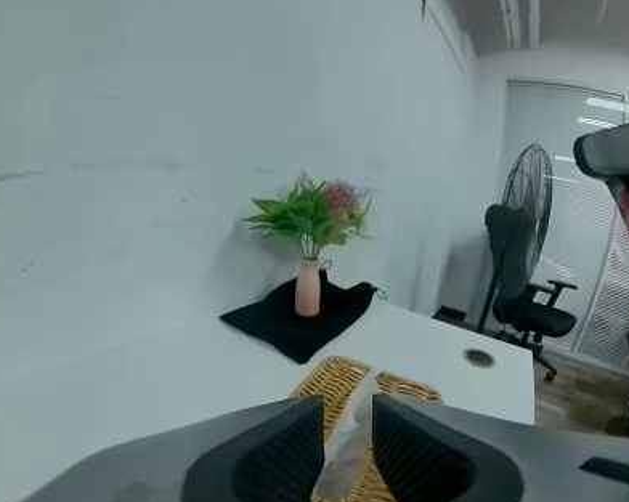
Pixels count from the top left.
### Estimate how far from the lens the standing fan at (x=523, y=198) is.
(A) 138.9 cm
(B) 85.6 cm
B

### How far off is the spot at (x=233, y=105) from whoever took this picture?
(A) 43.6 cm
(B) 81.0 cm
A

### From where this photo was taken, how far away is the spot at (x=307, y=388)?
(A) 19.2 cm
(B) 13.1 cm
A

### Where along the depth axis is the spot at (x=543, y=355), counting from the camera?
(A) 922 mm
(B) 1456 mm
B

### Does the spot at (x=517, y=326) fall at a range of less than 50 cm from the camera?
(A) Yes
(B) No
B

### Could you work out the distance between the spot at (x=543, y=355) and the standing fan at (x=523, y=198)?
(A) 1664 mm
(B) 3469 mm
A

